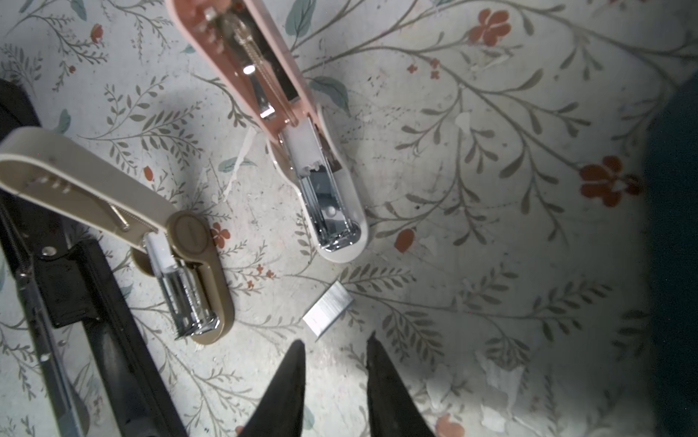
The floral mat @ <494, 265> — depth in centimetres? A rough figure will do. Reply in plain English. I'd say 11 centimeters.
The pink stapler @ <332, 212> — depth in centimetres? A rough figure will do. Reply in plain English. I'd say 11 centimeters.
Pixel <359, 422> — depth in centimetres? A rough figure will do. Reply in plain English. I'd say 12 centimeters.
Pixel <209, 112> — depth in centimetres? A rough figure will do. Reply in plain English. I'd say 14 centimeters.
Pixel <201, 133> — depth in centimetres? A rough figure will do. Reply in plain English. I'd say 14 centimeters.
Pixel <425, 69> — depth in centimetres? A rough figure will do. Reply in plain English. I'd say 11 centimeters.
